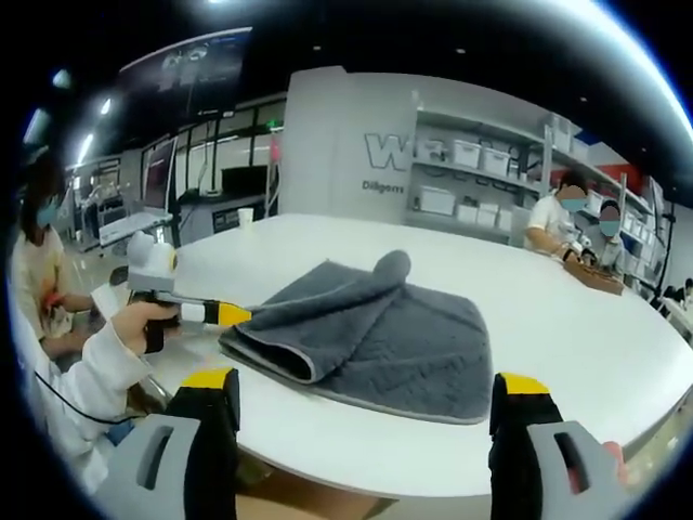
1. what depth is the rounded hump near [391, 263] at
The depth is 47.2 centimeters.
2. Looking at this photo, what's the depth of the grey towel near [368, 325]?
The depth is 34.7 centimeters.
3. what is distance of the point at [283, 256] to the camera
Estimated at 62.5 centimeters.
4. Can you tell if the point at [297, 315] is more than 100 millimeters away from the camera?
Yes
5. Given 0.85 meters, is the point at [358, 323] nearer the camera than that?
Yes
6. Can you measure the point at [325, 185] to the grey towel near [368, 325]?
Just about 279.2 centimeters.
